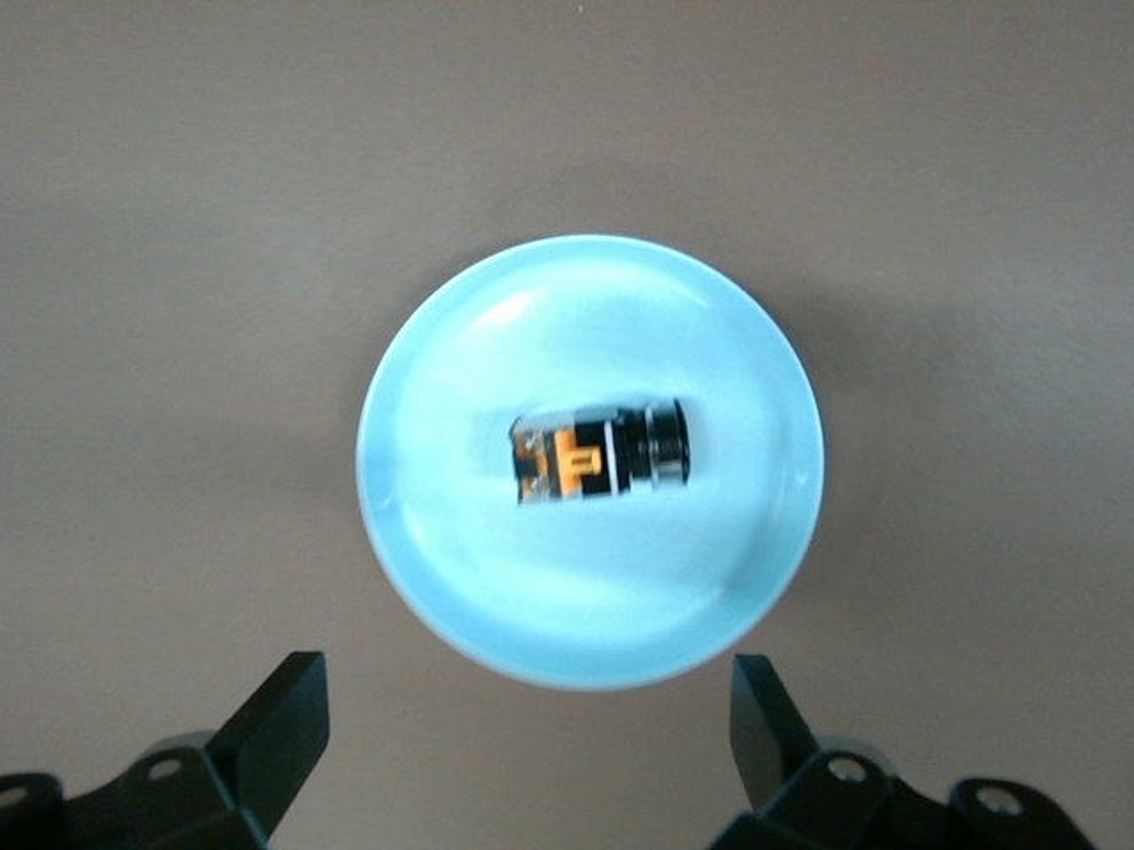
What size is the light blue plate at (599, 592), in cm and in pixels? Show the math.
True size ≈ 18.7 cm
Edges: (357, 462), (823, 462)
Apparent size = 823 − 357 = 466 px
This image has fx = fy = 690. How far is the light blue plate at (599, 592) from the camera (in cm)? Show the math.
Distance from the camera = focal length × true size / apparent size = 690 × 18.7 / 466 = 27.7 cm
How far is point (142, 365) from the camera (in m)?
0.29
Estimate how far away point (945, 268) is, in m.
0.27
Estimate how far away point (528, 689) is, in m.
0.32
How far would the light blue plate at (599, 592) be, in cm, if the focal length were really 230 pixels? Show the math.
Distance from the camera = focal length × true size / apparent size = 230 × 18.7 / 466 = 9.2 cm
